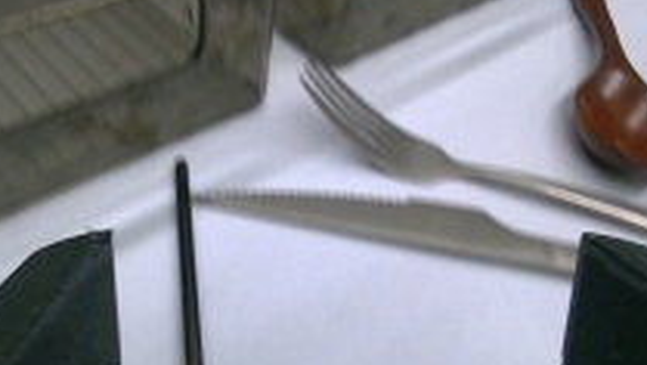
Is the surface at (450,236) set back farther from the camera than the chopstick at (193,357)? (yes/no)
Yes.

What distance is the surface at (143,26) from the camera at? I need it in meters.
0.286

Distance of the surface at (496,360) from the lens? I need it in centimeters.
19.2

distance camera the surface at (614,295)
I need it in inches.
3.5

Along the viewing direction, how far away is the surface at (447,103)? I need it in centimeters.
27.5

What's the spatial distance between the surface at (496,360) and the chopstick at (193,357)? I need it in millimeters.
86

